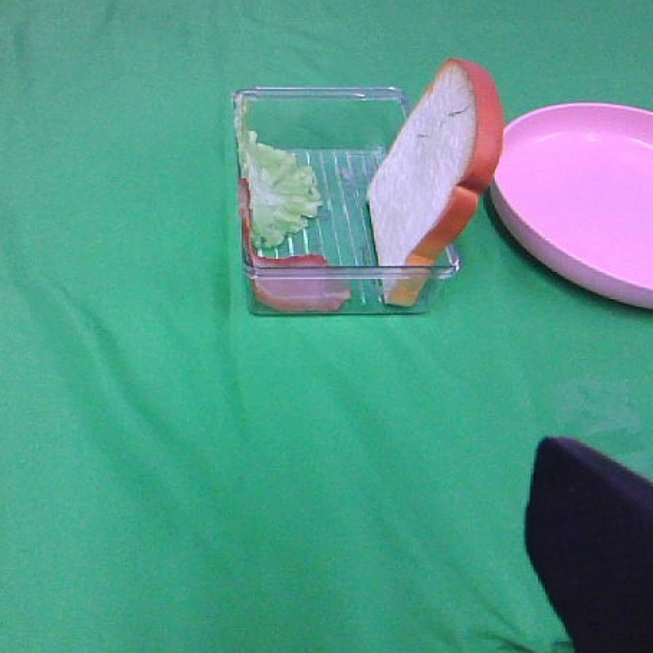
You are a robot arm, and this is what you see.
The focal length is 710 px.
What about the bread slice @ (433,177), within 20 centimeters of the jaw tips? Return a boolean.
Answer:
False
